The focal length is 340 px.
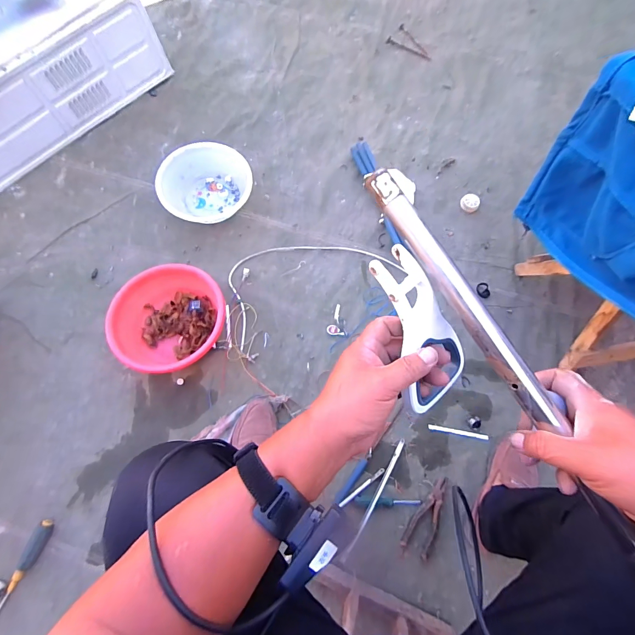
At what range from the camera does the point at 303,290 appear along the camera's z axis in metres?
0.909

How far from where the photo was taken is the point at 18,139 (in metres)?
0.891

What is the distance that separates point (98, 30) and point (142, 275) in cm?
65.4

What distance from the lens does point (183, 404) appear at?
82.3 centimetres

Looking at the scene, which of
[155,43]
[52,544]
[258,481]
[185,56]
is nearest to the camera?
[258,481]

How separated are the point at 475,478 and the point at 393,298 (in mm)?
648

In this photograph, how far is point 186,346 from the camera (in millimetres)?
836

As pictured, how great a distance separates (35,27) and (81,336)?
2.597 feet

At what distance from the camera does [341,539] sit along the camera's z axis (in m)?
0.713

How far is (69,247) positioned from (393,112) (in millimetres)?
1039

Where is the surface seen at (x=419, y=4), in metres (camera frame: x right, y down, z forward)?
(0.357, -1.094, 1.191)

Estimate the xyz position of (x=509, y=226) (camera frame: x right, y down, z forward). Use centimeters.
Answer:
(54.9, -26.1, 97.3)

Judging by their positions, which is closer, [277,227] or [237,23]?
[277,227]

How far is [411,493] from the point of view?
2.475 feet

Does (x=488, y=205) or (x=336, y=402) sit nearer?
(x=336, y=402)

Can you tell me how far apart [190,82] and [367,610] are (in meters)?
1.478

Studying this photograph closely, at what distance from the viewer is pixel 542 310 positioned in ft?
2.768

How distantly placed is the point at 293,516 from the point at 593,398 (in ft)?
0.868

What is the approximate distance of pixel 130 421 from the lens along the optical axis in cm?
81.3

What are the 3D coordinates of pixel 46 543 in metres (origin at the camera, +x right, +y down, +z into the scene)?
(-0.585, 0.488, 0.736)

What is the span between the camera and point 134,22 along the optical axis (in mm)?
915

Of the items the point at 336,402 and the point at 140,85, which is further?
the point at 140,85

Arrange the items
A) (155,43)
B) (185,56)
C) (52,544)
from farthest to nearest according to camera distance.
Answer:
1. (185,56)
2. (155,43)
3. (52,544)
